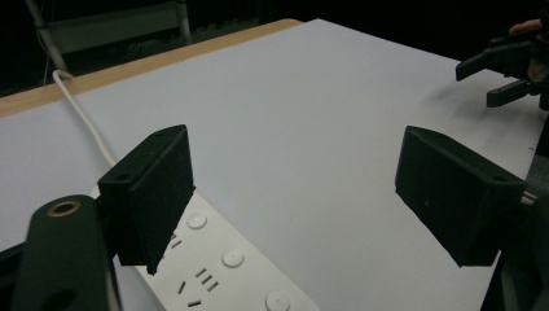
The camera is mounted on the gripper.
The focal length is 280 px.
Which one is more distant from the lens: point (281, 188) or the strip at (219, 263)?
=> Point (281, 188)
Estimate the distance from the camera to point (482, 293).
=> ~215 mm
How far is point (390, 180) from where the picture was taken?
=> ~302 mm
Measure how far the strip at (219, 263) and point (412, 224) are from each other.
=> ~180 mm
Which is farther away in this picture, point (412, 224) or point (479, 148)?
=> Point (479, 148)
